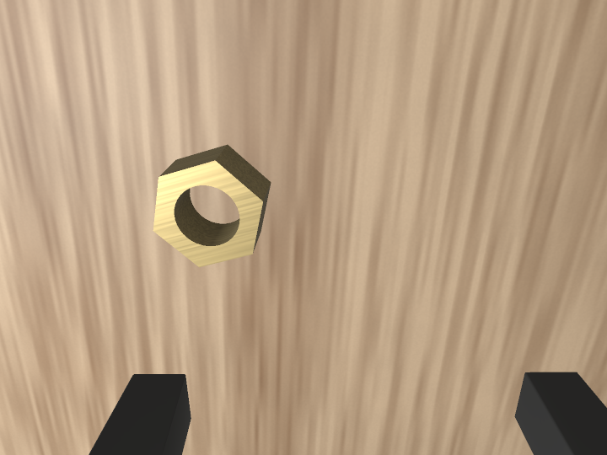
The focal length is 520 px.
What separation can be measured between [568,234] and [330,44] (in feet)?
0.323

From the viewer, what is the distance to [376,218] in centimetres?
17.2

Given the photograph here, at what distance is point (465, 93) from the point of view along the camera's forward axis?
15.2cm

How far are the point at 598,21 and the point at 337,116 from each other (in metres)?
0.076

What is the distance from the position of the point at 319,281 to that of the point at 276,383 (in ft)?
0.169

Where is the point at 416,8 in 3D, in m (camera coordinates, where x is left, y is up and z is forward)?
(-0.032, 0.061, 0.144)

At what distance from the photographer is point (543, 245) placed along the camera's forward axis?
171 millimetres

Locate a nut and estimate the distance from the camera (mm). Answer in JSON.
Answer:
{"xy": [196, 227], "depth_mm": 169}

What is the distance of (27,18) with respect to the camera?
0.506 feet

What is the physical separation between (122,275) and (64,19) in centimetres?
8.8

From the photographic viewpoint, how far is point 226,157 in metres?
0.157

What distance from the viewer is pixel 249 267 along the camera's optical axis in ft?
0.605

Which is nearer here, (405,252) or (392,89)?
(392,89)

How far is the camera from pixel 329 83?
155mm

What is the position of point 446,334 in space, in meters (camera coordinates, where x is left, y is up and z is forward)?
(-0.053, -0.040, 0.189)

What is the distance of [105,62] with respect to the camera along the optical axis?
0.158 meters

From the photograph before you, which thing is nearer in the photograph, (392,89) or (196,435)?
(392,89)

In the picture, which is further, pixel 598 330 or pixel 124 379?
pixel 124 379
